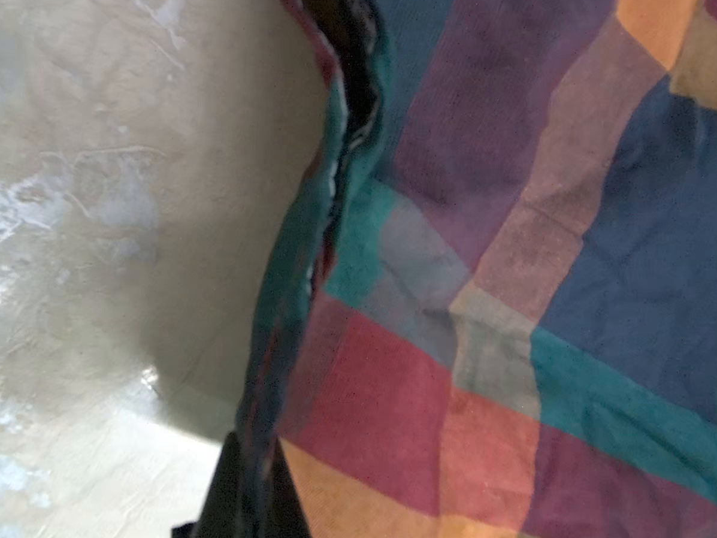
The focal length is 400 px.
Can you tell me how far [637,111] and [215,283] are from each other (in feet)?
0.542

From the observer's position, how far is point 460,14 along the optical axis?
130 mm

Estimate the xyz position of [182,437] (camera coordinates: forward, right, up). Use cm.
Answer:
(13.3, -6.1, -5.4)

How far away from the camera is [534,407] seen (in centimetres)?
17.9

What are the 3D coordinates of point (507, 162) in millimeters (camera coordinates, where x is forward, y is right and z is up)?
(147, 46, 34)

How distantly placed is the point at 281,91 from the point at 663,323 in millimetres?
178

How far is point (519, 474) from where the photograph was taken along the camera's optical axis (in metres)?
0.175

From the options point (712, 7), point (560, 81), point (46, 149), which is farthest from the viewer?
point (712, 7)

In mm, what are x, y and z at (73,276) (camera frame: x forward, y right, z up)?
(104, -84, -3)

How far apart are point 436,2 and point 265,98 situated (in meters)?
0.059

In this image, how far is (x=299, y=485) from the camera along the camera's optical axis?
0.126m

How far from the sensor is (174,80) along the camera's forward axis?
10.5 cm

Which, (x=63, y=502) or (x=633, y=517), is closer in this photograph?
(x=63, y=502)

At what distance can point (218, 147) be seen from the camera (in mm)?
116

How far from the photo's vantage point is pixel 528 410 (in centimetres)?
17.7

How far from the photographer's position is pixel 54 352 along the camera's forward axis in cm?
10.6

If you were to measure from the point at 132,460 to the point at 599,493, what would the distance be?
17.8cm

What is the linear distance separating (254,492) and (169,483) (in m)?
0.080

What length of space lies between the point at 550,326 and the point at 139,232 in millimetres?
155

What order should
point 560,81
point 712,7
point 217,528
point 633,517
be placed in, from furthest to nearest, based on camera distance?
point 633,517, point 712,7, point 560,81, point 217,528

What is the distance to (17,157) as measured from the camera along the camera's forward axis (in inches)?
3.50

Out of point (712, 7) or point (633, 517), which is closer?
point (712, 7)

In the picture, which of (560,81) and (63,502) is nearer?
(63,502)
